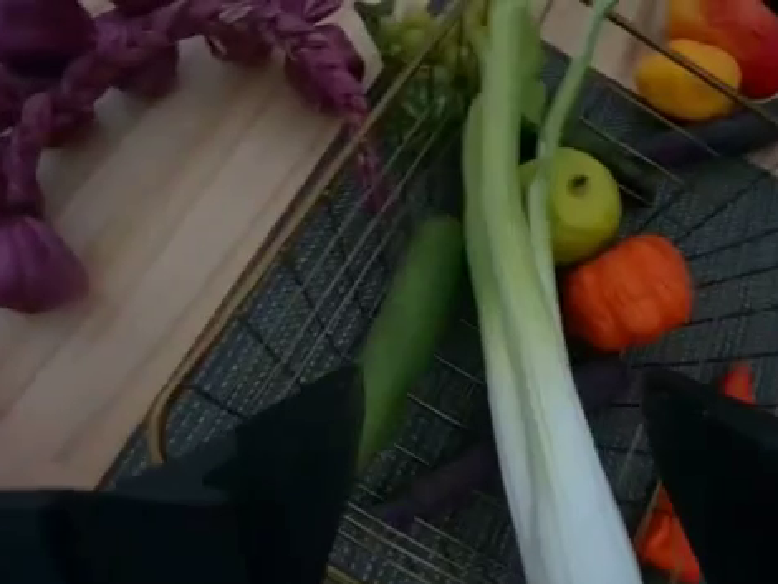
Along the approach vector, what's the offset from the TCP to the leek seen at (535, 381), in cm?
11.8 cm.
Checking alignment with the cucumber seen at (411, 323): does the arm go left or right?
Left.
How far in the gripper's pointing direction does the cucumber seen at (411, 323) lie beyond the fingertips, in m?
0.160 m.
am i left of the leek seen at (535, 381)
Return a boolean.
True
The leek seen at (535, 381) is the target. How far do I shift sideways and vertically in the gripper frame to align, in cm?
Right by 2.2 cm; down by 6.0 cm.
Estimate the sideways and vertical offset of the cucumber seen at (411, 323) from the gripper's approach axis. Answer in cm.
Left by 3.8 cm; down by 4.9 cm.
